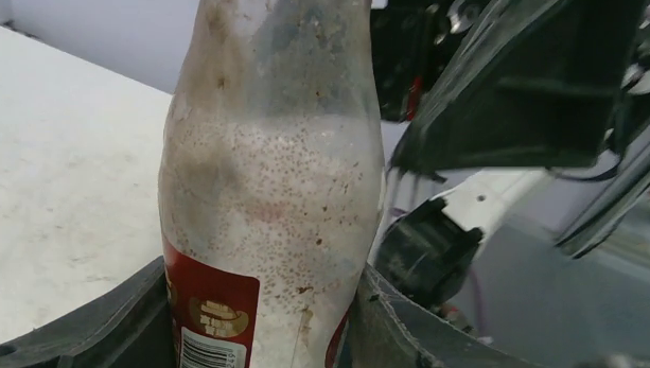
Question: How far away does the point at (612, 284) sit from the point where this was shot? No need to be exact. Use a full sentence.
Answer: From where the picture was taken, the point at (612, 284) is about 0.71 metres away.

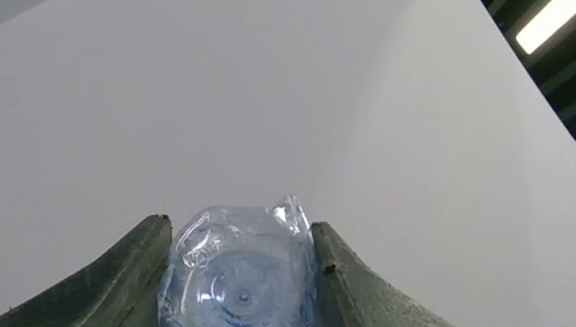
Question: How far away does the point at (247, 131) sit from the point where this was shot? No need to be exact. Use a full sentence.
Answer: From where the picture was taken, the point at (247, 131) is about 0.85 metres away.

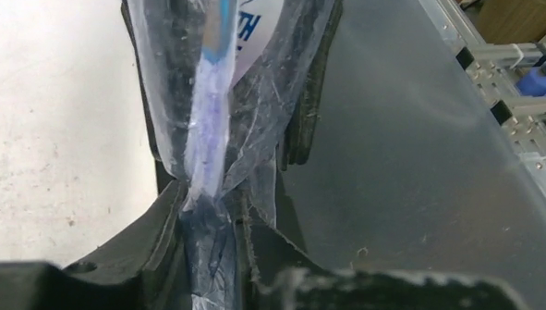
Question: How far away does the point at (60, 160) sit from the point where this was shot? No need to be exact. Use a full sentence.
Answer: From where the picture was taken, the point at (60, 160) is about 0.45 metres away.

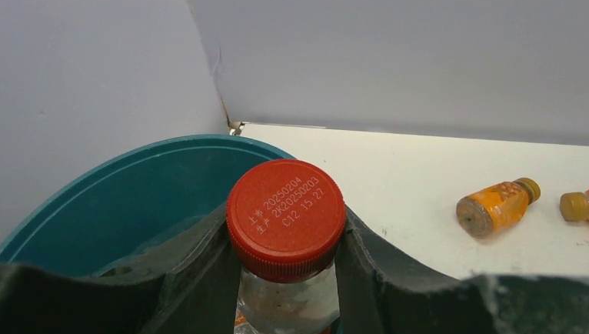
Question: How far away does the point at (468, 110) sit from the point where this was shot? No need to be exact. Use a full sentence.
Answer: From where the picture was taken, the point at (468, 110) is about 0.58 metres away.

